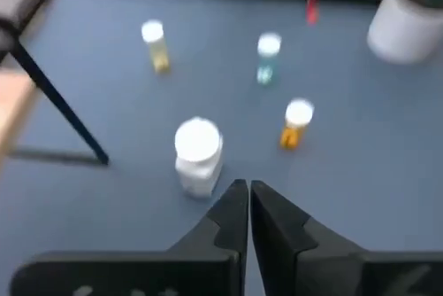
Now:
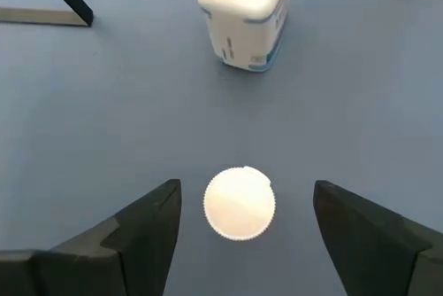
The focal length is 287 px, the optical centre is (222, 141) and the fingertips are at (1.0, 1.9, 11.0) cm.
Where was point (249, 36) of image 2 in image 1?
[201, 185]
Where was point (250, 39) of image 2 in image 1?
[202, 186]
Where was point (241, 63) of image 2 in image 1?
[198, 196]
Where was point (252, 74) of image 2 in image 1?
[204, 200]
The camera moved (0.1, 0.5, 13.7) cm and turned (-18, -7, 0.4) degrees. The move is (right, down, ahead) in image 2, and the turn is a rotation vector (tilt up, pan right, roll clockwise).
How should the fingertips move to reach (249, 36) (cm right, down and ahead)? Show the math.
In image 1: (201, 185)
Lens distortion: small
With the camera's turn undone = (201, 185) rotated by (18, 7, -0.4) degrees = (236, 94)
Parallax in y = 94 − 36 = 58 px
Pixels from centre = 94 − 141 = -47 px
Depth = (focal length × move down − pixels from centre × move ahead) ÷ parallax = (287 × 0.5 − (-47) × 13.7) ÷ 58 = (143.5 − (-643.9)) ÷ 58 = 787.4 ÷ 58 = 13.6 cm
Right of the camera = (x − centre x) × depth ÷ focal length = (249 − 222) × 13.6 ÷ 287 = 1.3 cm
Down from the camera = (y − centre y) × depth ÷ focal length = (36 − 141) × 13.6 ÷ 287 = -5.0 cm
From the fingertips = (right, down, depth) − fingertips = (1.3, -5.0, 13.6) − (1.0, 1.9, 11.0) = (0.3, -6.9, 2.6) cm
Between the fingers? no
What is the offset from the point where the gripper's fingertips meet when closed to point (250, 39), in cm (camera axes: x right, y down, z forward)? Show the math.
In image 1: (202, 186)
Lens distortion: small
With the camera's turn undone = (202, 186) rotated by (18, 7, -0.4) degrees = (237, 95)
Parallax in y = 95 − 39 = 56 px
Pixels from centre = 95 − 141 = -46 px
Depth = (focal length × move down − pixels from centre × move ahead) ÷ parallax = (287 × 0.5 − (-46) × 13.7) ÷ 56 = (143.5 − (-630.2)) ÷ 56 = 773.7 ÷ 56 = 13.8 cm
Right of the camera = (x − centre x) × depth ÷ focal length = (250 − 222) × 13.8 ÷ 287 = 1.3 cm
Down from the camera = (y − centre y) × depth ÷ focal length = (39 − 141) × 13.8 ÷ 287 = -4.9 cm
From the fingertips = (right, down, depth) − fingertips = (1.3, -4.9, 13.8) − (1.0, 1.9, 11.0) = (0.3, -6.8, 2.8) cm
Between the fingers? no
